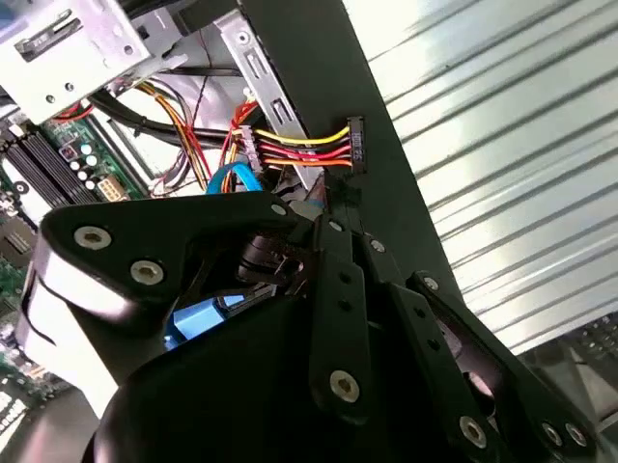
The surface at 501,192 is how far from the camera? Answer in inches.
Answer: Around 15.2 in.
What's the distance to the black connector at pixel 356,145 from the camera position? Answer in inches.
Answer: The depth is 6.3 in.
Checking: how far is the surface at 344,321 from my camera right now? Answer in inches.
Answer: About 3.1 in.
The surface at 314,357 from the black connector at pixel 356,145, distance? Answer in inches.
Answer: It's about 4.3 in.
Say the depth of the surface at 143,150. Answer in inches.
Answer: 12.7 in.
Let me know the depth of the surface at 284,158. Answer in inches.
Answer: The camera is 6.8 in from the surface at 284,158.
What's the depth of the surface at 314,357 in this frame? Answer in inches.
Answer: 2.7 in, roughly.
